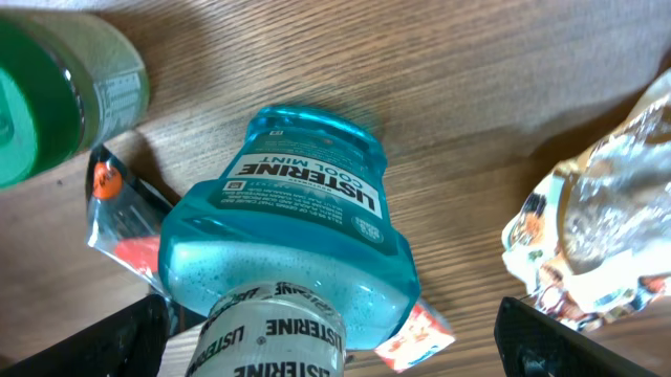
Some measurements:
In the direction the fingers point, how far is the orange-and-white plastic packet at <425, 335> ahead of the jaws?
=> 10.5 centimeters
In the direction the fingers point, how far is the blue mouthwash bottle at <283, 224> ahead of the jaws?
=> 1.1 centimeters
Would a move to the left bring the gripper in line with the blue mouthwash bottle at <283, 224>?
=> Yes
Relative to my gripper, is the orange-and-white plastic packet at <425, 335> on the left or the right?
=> Right
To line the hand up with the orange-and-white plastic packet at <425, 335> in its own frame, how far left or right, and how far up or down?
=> Right 6.6 centimeters, down 12.6 centimeters
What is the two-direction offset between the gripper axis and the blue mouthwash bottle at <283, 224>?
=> Left 1.4 centimeters, up 2.2 centimeters
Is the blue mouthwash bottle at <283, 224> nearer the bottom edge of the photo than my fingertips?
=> No
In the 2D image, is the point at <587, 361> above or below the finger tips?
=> Below
